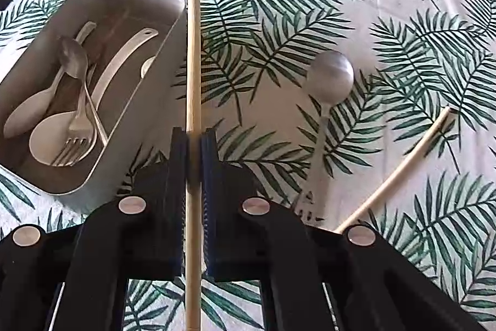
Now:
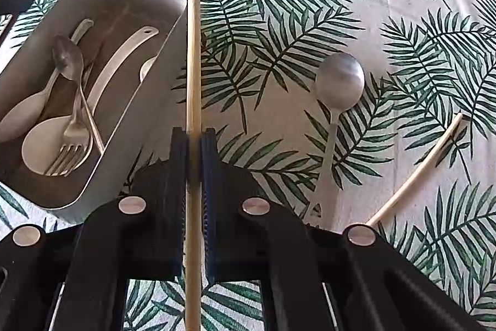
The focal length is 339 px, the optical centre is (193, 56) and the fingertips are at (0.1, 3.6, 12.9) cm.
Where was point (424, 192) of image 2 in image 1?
[412, 181]
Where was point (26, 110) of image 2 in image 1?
[32, 107]
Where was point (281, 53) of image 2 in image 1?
[274, 51]
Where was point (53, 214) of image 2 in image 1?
[59, 201]
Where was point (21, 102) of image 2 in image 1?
[27, 100]
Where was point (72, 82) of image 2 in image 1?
[77, 80]
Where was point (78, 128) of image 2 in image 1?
[83, 122]
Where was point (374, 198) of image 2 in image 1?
[364, 186]
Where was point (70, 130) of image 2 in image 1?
[75, 124]
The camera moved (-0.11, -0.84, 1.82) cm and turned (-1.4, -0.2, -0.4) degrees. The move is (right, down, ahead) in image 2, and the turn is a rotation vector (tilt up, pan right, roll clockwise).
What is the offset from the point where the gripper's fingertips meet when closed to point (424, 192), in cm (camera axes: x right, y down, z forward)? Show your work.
Match in image 1: (412, 181)
Lens distortion: too large to triangulate
Depth by eye: about 20.4 cm
Right of the camera: about 18.1 cm
Down from the camera: about 10.6 cm
From the fingertips = (right, down, depth) - fingertips = (18.1, 10.6, 20.4) - (0.1, 3.6, 12.9) = (18.0, 7.0, 7.5) cm
Would closing now pinch that exact spot? no
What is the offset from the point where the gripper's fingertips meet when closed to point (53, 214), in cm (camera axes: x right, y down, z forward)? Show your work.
Match in image 1: (59, 201)
Lens distortion: too large to triangulate
Depth by eye: about 18.6 cm
Right of the camera: about -8.9 cm
Down from the camera: about 10.0 cm
From the fingertips = (right, down, depth) - fingertips = (-8.9, 10.0, 18.6) - (0.1, 3.6, 12.9) = (-9.0, 6.4, 5.7) cm
Would closing now pinch that exact spot? no
